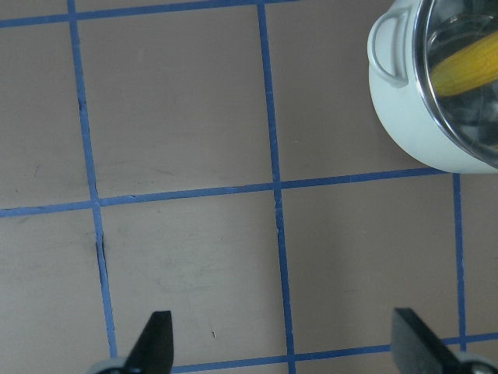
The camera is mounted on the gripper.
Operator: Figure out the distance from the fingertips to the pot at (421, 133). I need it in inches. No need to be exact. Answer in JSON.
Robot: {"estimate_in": 11}
